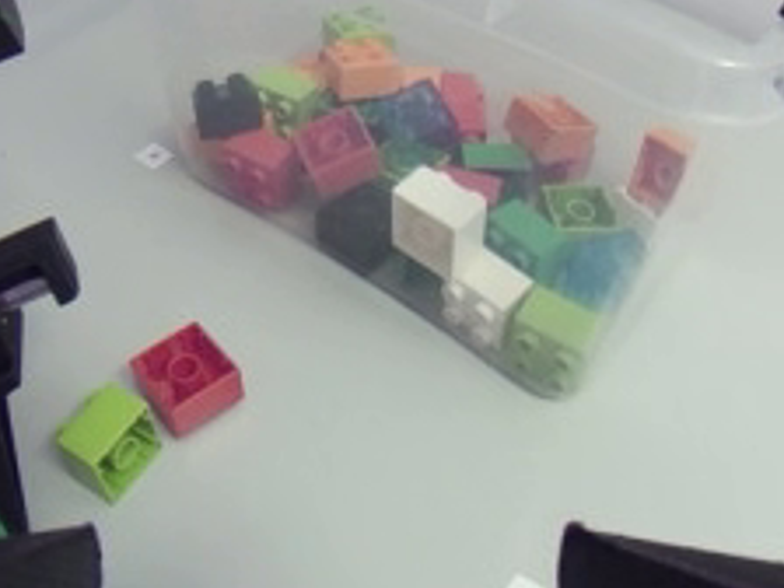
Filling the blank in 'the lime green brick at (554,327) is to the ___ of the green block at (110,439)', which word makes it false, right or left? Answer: left
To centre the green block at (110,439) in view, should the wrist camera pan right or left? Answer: left
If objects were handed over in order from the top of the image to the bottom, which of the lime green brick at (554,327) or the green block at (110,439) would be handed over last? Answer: the green block
